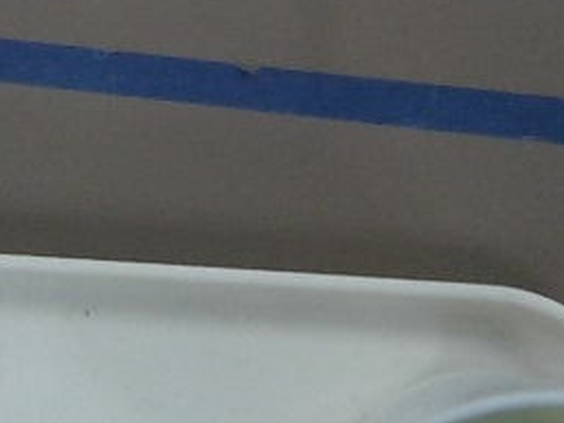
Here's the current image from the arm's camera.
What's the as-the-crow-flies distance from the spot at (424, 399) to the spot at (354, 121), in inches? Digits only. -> 2.3
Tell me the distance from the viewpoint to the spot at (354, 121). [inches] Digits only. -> 8.6
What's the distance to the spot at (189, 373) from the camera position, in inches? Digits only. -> 8.5
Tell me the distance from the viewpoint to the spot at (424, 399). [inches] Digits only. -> 8.4
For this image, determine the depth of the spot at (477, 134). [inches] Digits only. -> 8.6
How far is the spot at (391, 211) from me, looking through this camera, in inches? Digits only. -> 8.6
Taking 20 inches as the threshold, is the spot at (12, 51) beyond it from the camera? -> No
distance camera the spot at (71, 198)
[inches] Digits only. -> 8.7
